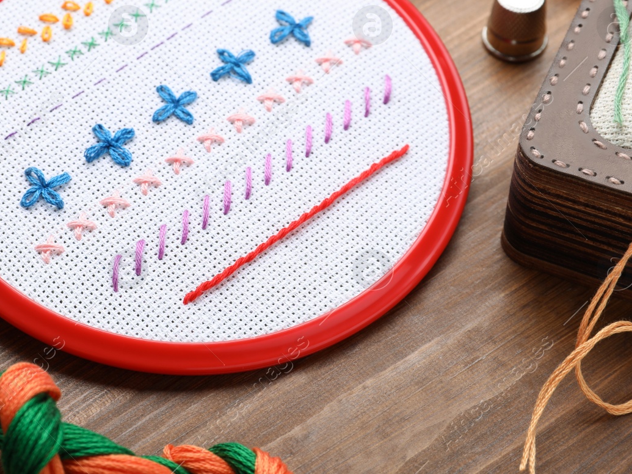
distance from camera to the embroidery hoop at x=187, y=350 (inches): 13
the embroidery hoop at x=187, y=350 to the white aida fabric at x=126, y=95 dist (inches): 3
the white aida fabric at x=126, y=95 distance to camera (inches): 15
the brass thimble at x=517, y=22 camera range (inches): 15
the red backstitch line at x=293, y=226 depth value (inches): 14
distance from camera to the point at x=226, y=109 (inches): 15
